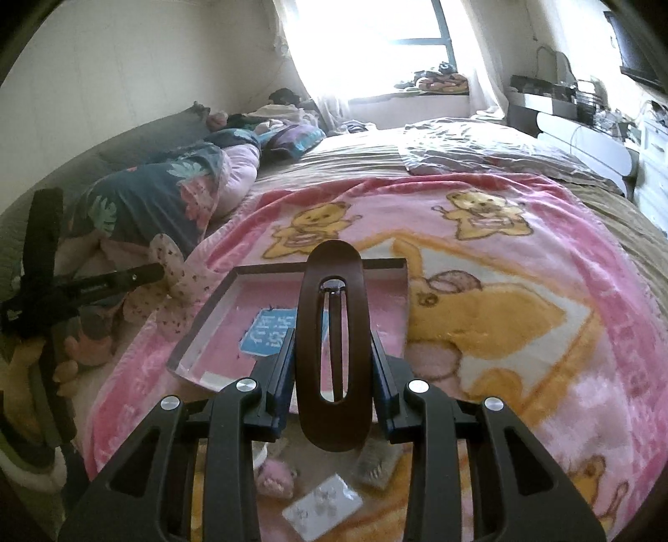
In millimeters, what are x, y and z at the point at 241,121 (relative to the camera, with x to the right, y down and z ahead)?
(-737, -1260, 1751)

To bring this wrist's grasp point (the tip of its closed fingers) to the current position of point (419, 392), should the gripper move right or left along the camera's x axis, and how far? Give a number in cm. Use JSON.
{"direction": "right", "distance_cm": 2.6}

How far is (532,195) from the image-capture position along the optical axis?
1.484 ft

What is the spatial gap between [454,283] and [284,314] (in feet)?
0.818

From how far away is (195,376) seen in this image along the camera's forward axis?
30.8 centimetres

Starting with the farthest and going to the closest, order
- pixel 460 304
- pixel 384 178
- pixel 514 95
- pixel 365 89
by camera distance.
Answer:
pixel 365 89 → pixel 514 95 → pixel 384 178 → pixel 460 304

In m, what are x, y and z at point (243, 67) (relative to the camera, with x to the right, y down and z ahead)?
(-0.973, -2.299, 2.024)

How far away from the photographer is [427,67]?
1938mm

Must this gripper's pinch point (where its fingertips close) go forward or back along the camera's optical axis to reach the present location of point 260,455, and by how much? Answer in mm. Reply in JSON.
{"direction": "forward", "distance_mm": 51}

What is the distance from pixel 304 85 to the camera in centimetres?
210.6

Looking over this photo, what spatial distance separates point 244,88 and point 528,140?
9.012 ft

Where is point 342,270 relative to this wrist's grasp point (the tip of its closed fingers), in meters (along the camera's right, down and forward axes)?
(0.005, -0.038, 0.001)

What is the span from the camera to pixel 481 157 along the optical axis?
2.137ft

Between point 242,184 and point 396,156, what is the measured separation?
22.37 inches

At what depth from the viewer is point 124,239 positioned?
42.9 cm

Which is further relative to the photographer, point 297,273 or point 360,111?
point 360,111

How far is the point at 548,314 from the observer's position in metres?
0.238

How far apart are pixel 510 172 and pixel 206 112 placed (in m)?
2.130

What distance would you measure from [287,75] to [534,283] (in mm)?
2870

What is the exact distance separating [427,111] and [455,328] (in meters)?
2.708

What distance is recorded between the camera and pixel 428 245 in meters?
0.413

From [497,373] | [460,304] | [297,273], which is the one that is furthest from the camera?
[297,273]

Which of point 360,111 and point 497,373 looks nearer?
point 497,373

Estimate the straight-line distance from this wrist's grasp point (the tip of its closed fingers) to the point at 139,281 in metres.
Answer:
0.194

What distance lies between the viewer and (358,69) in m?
2.120

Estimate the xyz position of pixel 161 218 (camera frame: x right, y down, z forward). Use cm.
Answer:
(-38.3, -12.5, 47.6)

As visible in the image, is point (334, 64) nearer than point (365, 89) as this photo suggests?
Yes
